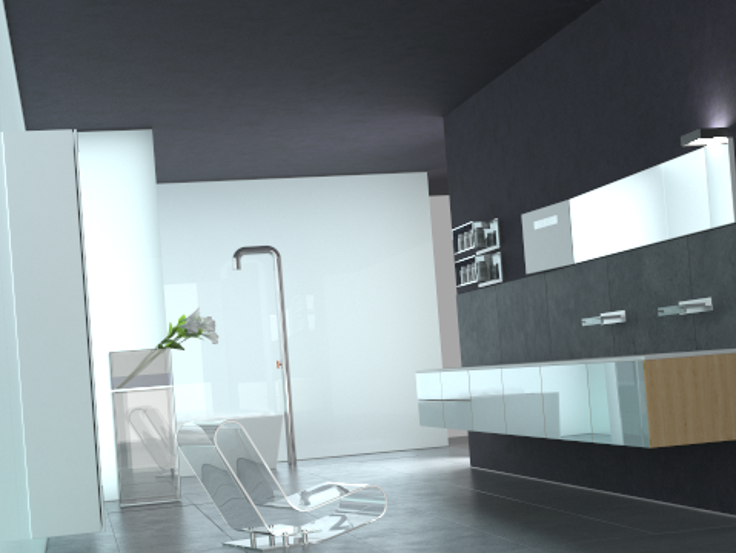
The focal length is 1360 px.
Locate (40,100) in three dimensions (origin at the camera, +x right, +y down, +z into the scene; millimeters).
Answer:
(-2959, -1587, 12446)

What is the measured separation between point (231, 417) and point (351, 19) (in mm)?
8306

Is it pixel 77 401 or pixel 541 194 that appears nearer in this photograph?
pixel 77 401

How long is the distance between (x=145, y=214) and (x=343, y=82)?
2.75 meters

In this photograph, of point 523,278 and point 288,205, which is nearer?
point 523,278

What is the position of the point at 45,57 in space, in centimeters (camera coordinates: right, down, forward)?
(-255, -173, 1089)

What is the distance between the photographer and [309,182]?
1838 centimetres

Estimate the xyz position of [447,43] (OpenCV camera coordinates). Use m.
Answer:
(0.67, -1.94, 11.44)

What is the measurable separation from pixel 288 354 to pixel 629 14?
849 cm

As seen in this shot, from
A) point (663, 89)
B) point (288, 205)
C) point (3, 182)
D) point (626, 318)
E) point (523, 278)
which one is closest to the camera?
point (3, 182)

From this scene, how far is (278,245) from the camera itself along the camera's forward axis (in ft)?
59.7

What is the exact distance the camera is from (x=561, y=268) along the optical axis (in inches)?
455

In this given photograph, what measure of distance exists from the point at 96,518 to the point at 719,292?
4158 mm

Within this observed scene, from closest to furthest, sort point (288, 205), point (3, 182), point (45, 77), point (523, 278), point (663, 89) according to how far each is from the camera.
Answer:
point (3, 182)
point (663, 89)
point (45, 77)
point (523, 278)
point (288, 205)

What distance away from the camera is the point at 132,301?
45.8 ft

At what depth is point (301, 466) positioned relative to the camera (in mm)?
16832

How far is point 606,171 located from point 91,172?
581cm

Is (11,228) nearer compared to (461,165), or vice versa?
(11,228)

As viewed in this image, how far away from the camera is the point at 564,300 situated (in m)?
11.5

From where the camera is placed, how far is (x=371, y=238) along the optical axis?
18493 mm

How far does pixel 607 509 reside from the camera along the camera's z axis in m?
9.68

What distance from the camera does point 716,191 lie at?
867 centimetres

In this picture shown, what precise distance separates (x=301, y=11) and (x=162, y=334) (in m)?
4.92
